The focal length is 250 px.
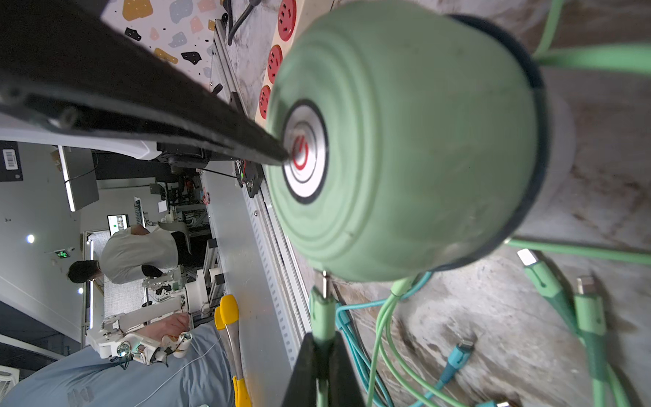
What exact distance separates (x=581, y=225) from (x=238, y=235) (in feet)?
1.85

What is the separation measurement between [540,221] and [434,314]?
0.283ft

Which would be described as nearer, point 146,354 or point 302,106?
point 302,106

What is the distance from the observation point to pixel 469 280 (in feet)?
0.49

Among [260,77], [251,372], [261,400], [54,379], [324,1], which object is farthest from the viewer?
[54,379]

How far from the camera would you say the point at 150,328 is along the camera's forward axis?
86.9cm

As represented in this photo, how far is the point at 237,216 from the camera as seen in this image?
22.15 inches

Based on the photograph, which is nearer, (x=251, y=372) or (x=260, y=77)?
(x=260, y=77)

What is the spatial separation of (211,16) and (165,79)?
0.67 meters

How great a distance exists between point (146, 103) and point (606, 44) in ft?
0.51

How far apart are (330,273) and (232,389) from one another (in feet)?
3.38

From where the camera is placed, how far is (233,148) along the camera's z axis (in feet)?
0.22

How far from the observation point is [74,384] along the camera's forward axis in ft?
2.46

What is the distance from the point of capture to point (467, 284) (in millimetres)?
150

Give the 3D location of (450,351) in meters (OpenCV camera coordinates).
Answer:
(0.082, 0.091, 0.163)

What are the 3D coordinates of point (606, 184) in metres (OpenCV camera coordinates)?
(0.113, -0.007, 0.100)

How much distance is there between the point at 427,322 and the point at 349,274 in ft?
0.45

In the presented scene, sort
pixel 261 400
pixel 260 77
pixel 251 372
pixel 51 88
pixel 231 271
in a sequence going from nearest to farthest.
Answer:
pixel 51 88, pixel 260 77, pixel 261 400, pixel 251 372, pixel 231 271

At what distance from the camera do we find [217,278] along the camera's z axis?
754 millimetres

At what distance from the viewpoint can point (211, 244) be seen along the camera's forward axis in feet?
2.65

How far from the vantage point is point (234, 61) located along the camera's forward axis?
48.1 cm

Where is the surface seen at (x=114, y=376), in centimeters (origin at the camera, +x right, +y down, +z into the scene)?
(-68.7, 52.3, 78.9)

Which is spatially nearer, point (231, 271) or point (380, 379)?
point (380, 379)
